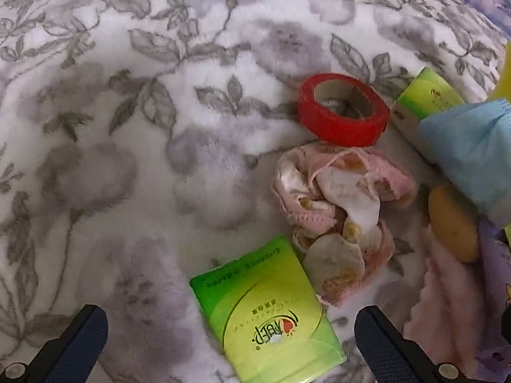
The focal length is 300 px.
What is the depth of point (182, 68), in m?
0.175
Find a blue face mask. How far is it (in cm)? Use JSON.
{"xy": [471, 140], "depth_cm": 11.9}
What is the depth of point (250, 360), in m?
0.112
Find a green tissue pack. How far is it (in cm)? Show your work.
Location: (260, 306)
Endpoints: (221, 345), (317, 297)
Span in pixels = sqrt((317 - 221)^2 + (345 - 297)^2) = 107 px
Real span: about 4.5 cm
Distance = focal length * real span / span in pixels = 300 * 4.5 / 107 = 12.6 cm
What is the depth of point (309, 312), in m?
0.118
